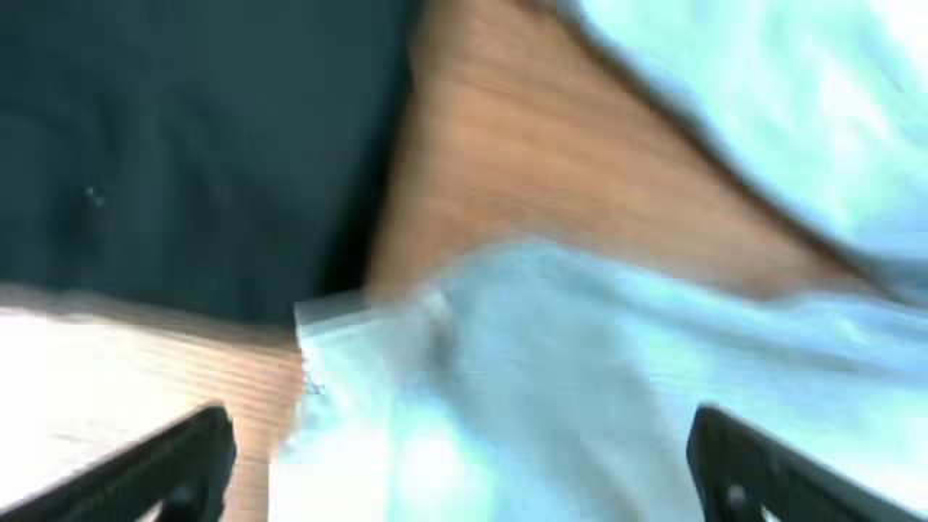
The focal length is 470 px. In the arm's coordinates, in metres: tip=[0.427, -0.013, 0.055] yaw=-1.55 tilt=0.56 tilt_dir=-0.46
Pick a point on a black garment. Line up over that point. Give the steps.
Black garment: at (200, 110)
Where the gripper would land: (408, 367)
Offset right in the picture ≈ -0.057 m
Offset up in the picture ≈ 0.069 m
Picture right, in the arm's axes = (cos(yaw), sin(yaw)) = (cos(-1.55), sin(-1.55)) = (0.021, -1.000)
Picture up, in the arm's axes = (-sin(yaw), cos(yaw)) = (1.000, 0.021)
Move = offset right × picture right + offset up × picture up = -0.057 × (0.021, -1.000) + 0.069 × (1.000, 0.021) = (0.068, 0.058) m
New position = tip + move = (0.427, -0.013) + (0.068, 0.058) = (0.495, 0.045) m
Distance to move = √(0.068² + 0.058²) = 0.089 m
Lined up before moving (within 0.02 m)? 0.089 ≥ 0.02, so no
